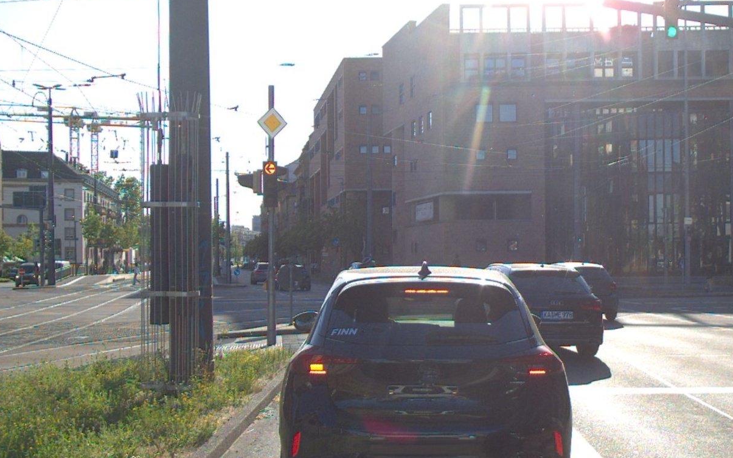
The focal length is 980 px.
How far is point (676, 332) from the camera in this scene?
68.2ft

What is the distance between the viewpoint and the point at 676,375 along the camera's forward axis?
507 inches

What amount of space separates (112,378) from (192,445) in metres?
4.38

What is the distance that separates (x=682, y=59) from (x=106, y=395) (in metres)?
74.3

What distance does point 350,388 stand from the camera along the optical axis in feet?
17.3

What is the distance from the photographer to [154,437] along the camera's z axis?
8.09m

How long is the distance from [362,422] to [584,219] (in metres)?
61.9

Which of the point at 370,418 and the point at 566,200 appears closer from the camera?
the point at 370,418

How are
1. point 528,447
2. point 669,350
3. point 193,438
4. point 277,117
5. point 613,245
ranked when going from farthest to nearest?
1. point 613,245
2. point 277,117
3. point 669,350
4. point 193,438
5. point 528,447

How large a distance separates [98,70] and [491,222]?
2183 inches

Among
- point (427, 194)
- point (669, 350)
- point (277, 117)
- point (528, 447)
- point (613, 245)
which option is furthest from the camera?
point (427, 194)

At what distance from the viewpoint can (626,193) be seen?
2812 inches

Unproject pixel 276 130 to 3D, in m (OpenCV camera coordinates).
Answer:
(-1.65, -1.73, 18.35)

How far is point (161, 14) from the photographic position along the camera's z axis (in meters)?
10.8

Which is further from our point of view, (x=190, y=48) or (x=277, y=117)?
(x=277, y=117)

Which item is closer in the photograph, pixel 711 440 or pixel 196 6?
pixel 711 440

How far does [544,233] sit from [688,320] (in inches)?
1943

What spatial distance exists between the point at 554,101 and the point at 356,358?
70.9m

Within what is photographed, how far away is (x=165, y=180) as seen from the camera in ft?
34.7

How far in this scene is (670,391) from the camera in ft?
37.2

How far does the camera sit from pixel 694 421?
30.3 ft

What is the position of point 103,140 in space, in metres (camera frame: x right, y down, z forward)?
(-10.49, -3.36, 40.35)

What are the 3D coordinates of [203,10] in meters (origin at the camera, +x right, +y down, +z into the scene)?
(-1.79, -2.30, 11.09)
